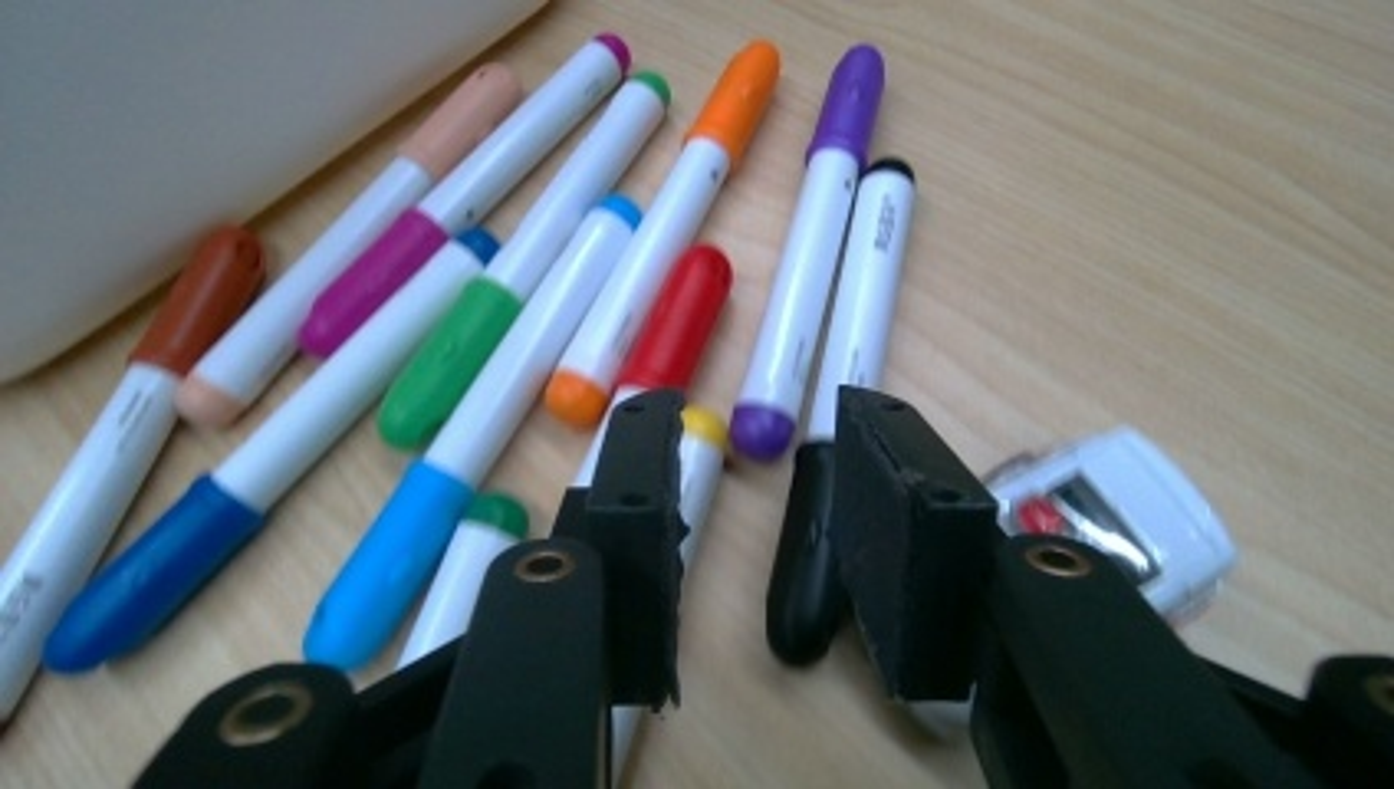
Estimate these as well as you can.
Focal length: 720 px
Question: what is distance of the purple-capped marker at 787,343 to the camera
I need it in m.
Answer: Around 0.168 m

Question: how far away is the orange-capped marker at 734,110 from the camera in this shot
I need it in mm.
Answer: Around 204 mm

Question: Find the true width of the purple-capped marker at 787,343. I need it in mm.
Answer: Around 13 mm

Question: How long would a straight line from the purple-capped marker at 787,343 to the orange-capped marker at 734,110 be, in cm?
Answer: Around 7.9 cm

